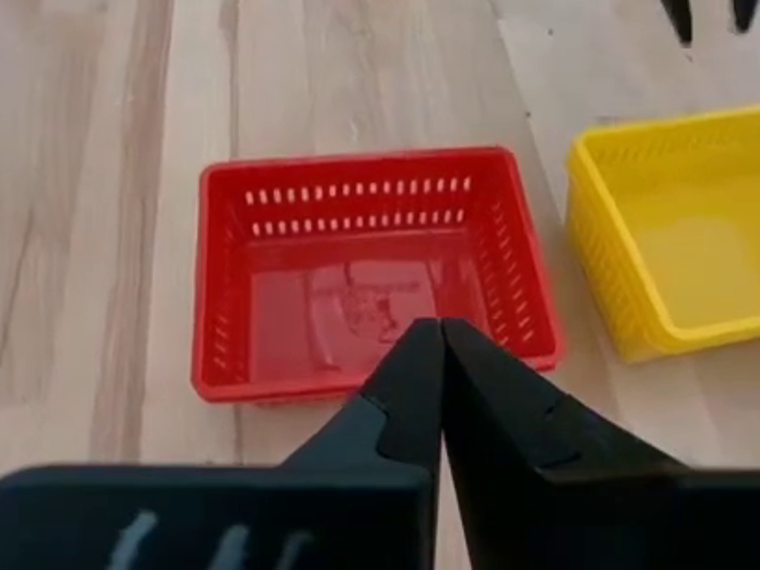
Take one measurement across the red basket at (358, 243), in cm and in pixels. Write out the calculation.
Actual size ≈ 14.6 cm
Edges: (197, 285), (539, 263)
Size in pixels = √((539 − 197)² + (285 − 263)²) = 343 px
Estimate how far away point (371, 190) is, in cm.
30.9
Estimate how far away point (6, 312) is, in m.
0.31
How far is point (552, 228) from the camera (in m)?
0.35
